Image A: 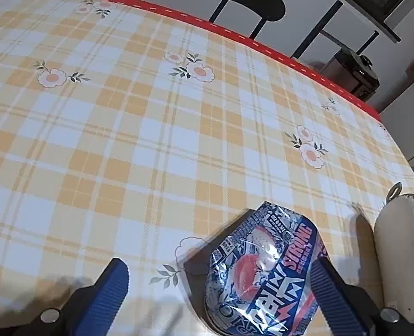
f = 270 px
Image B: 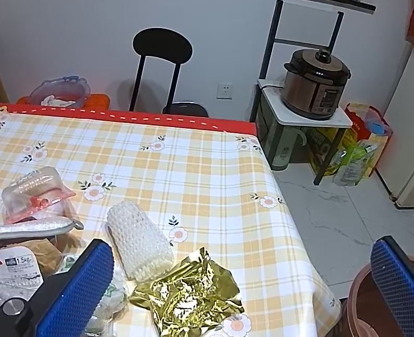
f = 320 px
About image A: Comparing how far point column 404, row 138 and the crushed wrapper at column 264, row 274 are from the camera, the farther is point column 404, row 138.
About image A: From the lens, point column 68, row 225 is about 6.4 inches away.
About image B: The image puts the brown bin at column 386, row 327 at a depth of 22.1 inches.
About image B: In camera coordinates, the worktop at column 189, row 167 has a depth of 24.9 inches.
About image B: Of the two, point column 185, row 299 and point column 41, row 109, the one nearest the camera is point column 185, row 299.
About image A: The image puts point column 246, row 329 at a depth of 5.8 inches.
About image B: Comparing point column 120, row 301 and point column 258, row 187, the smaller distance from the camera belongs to point column 120, row 301.
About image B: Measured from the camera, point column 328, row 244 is 55.1 inches away.
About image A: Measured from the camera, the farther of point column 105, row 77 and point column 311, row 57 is point column 311, row 57.
